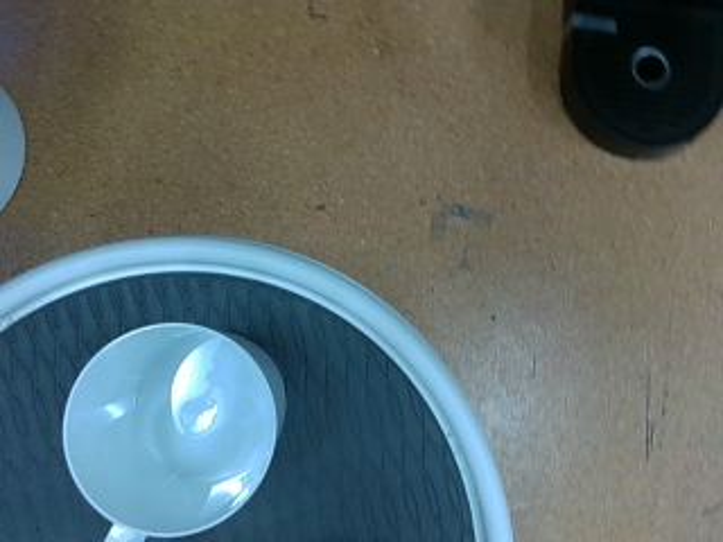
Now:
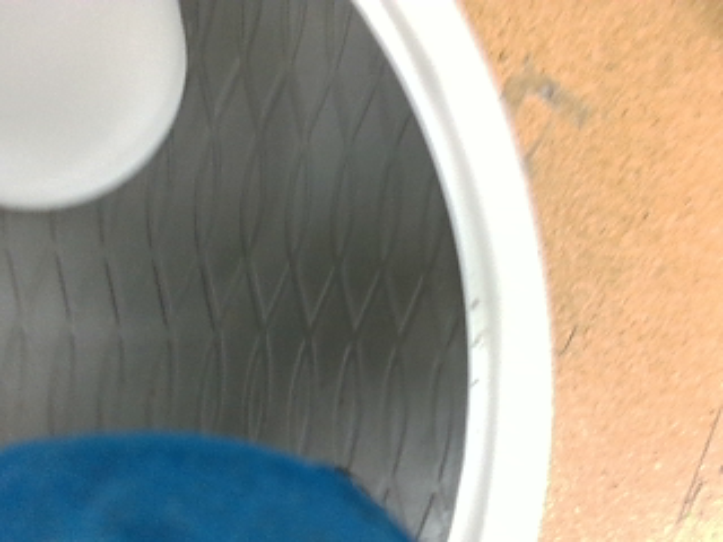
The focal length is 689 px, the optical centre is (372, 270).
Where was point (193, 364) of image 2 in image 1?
[336, 512]
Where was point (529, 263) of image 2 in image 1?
[465, 413]
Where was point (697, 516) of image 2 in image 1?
[658, 445]
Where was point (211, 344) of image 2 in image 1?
[341, 500]
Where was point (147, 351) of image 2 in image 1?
[315, 514]
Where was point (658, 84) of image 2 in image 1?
[529, 177]
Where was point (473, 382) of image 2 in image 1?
[463, 471]
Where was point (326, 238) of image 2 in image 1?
[372, 431]
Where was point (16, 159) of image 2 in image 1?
[231, 457]
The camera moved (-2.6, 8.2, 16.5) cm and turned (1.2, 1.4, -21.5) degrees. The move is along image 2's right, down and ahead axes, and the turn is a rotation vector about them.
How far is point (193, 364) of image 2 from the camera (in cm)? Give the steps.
In image 1: (336, 512)
Lens distortion: small
With the camera's turn undone = (336, 512) rotated by (-1.2, -1.4, 21.5) degrees = (229, 495)
Shift in y = 495 - 364 = 131 px
Pixels from centre = 495 - 270 = 225 px
Depth = (focal length * move down - pixels from centre * move ahead) / shift = (689 * 8.2 - 225 * 16.5) / 131 = (5649.8 - 3712.5) / 131 = 1937.3 / 131 = 14.8 cm
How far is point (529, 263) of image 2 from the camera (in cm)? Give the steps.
In image 1: (465, 413)
Lens distortion: small
With the camera's turn undone = (465, 413) rotated by (-1.2, -1.4, 21.5) degrees = (387, 449)
Shift in y = 449 - 263 = 186 px
Pixels from centre = 449 - 270 = 179 px
Depth = (focal length * move down - pixels from centre * move ahead) / shift = (689 * 8.2 - 179 * 16.5) / 186 = (5649.8 - 2953.5) / 186 = 2696.3 / 186 = 14.5 cm
